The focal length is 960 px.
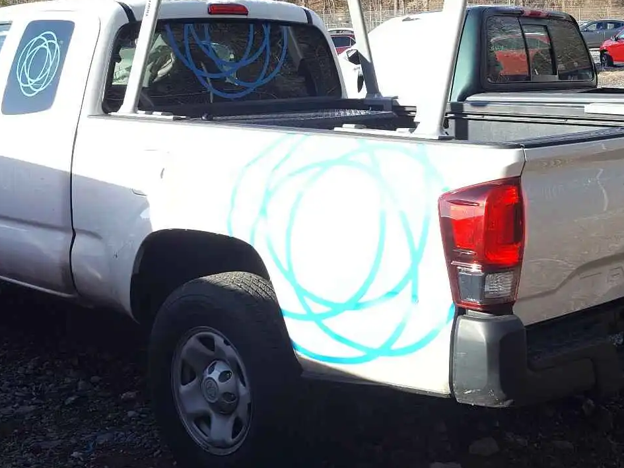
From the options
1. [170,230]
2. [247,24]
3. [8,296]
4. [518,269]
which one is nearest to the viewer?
[518,269]

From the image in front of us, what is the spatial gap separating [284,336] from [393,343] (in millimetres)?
505

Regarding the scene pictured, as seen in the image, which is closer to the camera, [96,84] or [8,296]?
[96,84]

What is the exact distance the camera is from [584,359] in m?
3.11

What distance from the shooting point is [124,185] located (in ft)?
13.2

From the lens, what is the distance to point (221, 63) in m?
4.95

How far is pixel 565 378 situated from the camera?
3.06 meters

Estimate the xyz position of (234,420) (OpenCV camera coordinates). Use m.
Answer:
(-0.29, 0.69, 3.60)

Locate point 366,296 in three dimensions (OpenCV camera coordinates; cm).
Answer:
(18, 20, 311)

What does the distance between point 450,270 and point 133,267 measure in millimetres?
1594

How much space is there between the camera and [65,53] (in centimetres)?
457

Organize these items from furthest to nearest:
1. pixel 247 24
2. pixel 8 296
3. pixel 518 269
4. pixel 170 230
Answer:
pixel 8 296, pixel 247 24, pixel 170 230, pixel 518 269

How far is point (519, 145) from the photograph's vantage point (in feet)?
9.43

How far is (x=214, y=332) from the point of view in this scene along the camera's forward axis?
358cm

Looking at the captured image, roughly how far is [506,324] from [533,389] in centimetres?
25

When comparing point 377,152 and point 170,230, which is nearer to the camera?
point 377,152

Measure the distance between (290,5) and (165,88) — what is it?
3.22ft

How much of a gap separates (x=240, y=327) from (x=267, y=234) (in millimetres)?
342

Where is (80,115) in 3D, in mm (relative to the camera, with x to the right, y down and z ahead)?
(-1062, -541, 4365)

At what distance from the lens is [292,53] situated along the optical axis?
5.32 meters

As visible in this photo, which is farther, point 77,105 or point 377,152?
point 77,105

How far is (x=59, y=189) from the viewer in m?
4.38

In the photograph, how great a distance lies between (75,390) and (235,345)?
5.89 feet
